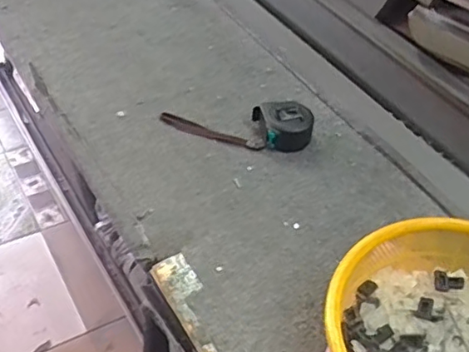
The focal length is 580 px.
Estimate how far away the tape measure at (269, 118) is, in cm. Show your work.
Opposite edges: (159, 119), (314, 119)
Actual size ≈ 19.0 cm
Apparent size = 314 - 159 = 155 px
Distance from the camera = focal length × actual size / apparent size = 580 × 19.0 / 155 = 71.1 cm
